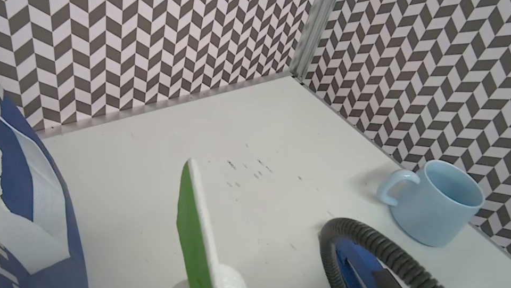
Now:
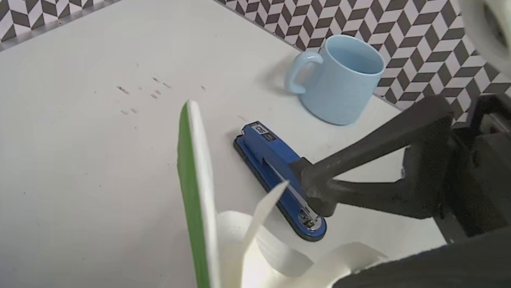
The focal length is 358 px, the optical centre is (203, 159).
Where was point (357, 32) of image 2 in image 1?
[458, 159]
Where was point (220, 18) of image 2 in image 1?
[323, 119]
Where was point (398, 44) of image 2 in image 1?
[502, 180]
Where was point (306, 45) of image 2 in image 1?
[403, 158]
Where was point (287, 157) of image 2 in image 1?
[370, 264]
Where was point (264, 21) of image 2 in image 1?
[365, 127]
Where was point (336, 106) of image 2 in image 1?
[426, 226]
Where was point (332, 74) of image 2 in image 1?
[427, 196]
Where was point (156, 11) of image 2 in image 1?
[267, 100]
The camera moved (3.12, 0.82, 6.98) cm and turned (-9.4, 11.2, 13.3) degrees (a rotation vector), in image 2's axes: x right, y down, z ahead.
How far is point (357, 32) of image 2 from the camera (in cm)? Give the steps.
Same point in image 1: (458, 159)
Lens distortion: small, but non-square pixels can throw off triangulation
Depth ~ 64.0 cm
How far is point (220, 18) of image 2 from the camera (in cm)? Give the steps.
Same point in image 1: (323, 119)
Lens distortion: small, but non-square pixels can throw off triangulation
Depth ~ 67.1 cm
